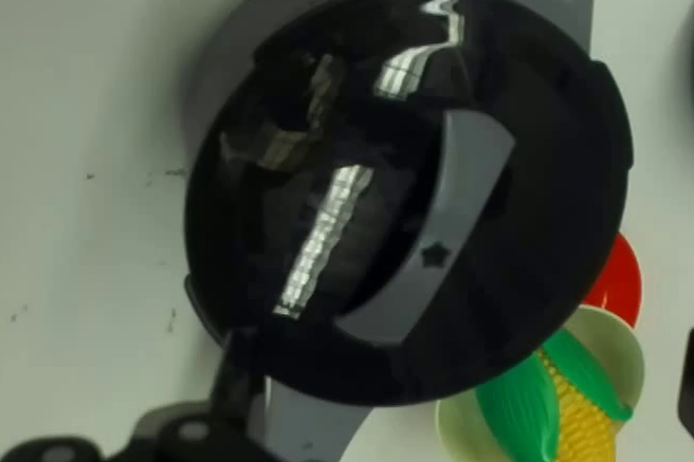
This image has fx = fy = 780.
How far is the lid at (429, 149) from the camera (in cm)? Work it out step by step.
True size ≈ 10.5 cm
Endpoints: (308, 393), (505, 0)
Size in the image = √((505 - 308)² + (393 - 0)²) = 440 px
Distance from the camera = focal length · true size / size in the image = 780 · 10.5 / 440 = 18.6 cm
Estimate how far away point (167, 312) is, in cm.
28.2
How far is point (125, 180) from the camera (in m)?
0.258
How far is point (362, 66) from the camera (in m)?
0.165
